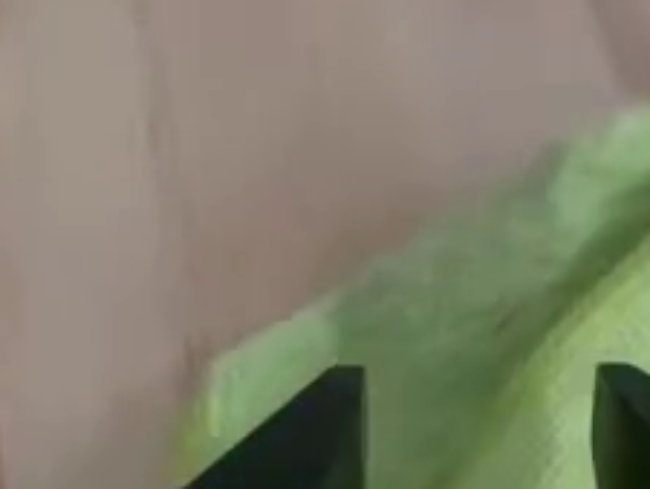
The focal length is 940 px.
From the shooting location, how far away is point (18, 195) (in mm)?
188

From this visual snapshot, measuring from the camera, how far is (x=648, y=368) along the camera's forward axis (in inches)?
5.16

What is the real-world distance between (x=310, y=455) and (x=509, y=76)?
0.10m

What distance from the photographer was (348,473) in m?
0.08

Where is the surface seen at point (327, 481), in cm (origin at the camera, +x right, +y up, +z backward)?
(0.0, -1.9, -7.6)

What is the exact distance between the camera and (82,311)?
175 mm

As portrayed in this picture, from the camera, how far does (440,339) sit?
0.486 feet

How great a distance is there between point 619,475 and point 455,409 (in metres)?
0.05

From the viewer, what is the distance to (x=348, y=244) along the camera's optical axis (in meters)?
0.16

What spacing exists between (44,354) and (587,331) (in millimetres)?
99

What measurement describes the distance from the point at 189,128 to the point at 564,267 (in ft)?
0.25

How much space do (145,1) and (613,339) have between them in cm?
11.6

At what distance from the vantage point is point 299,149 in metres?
0.17

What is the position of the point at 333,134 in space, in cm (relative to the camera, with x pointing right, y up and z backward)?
(0.2, 2.0, -16.8)

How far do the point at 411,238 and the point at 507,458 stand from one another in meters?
0.04

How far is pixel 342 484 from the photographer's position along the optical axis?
0.08 m

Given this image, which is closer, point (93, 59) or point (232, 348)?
point (232, 348)

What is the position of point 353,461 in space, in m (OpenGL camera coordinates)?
(0.003, -0.020, -0.088)

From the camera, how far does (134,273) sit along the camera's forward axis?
0.17 meters

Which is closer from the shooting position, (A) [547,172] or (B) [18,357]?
(A) [547,172]
